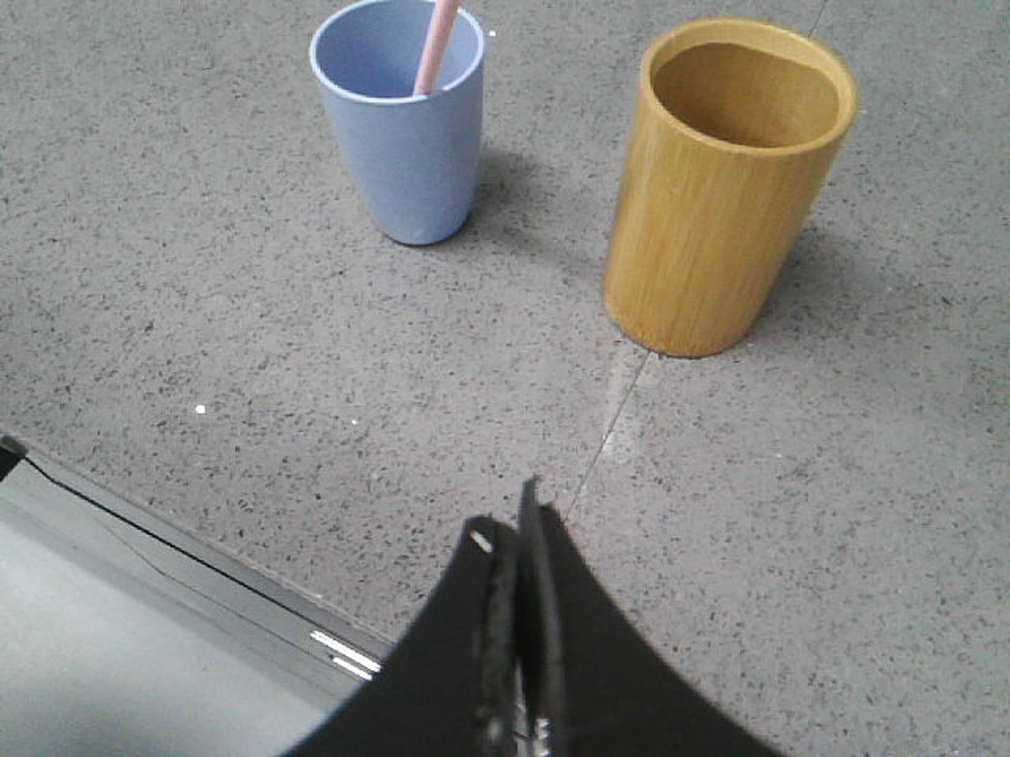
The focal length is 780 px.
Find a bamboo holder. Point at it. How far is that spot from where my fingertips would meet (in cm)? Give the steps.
Where the fingertips would meet: at (519, 573), depth ~ 11.7 cm
Bamboo holder: at (745, 109), depth ~ 34.3 cm
Ahead = object depth - fingertip depth = 34.3 - 11.7 = 22.6 cm
Right of the fingertips ~ 10.5 cm
Down from the fingertips ~ -14.2 cm
Straight-line distance = sqrt(ahead**2 + right**2 + down**2) = sqrt(22.6**2 + 10.5**2 + (-14.2)**2) = 28.7 cm
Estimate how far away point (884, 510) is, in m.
0.34
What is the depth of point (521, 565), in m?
0.10
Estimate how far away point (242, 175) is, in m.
0.46
